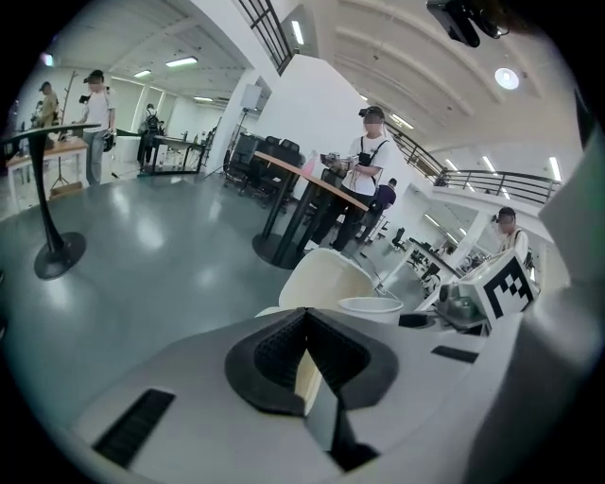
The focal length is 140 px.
**Question:** I'd like to know the distance between the surface at (423, 145) and the surface at (285, 300).
A. 9.0 metres
B. 5.6 metres
C. 14.3 metres
D. 3.5 metres
**Answer:** A

**Question:** If you measured straight from the bin lid at (326, 281) to the surface at (200, 310) with a ruler, what would you get?
A. 0.7 metres
B. 1.0 metres
**Answer:** A

**Question:** Please compare the bin lid at (326, 281) and the surface at (203, 152) and say which is nearer to the camera.
A. the bin lid at (326, 281)
B. the surface at (203, 152)
**Answer:** A

**Question:** Could you work out the distance between the surface at (203, 152) and the surface at (258, 113)?
A. 4.0 metres
B. 2.2 metres
**Answer:** A

**Question:** Which is the more distant of the surface at (258, 113) and the surface at (180, 162)?
A. the surface at (258, 113)
B. the surface at (180, 162)
**Answer:** A

**Question:** How much deeper does the surface at (423, 145) sit in the image than the surface at (200, 310)?
A. 8.1 metres
B. 2.4 metres
C. 4.4 metres
**Answer:** C

**Question:** Need the farther of the surface at (285, 300) and the surface at (218, 291) from the camera.
A. the surface at (218, 291)
B. the surface at (285, 300)
**Answer:** A

**Question:** Measure the surface at (180, 162) to the surface at (218, 291), straight line.
A. 11.5 metres
B. 5.8 metres
C. 2.9 metres
**Answer:** C

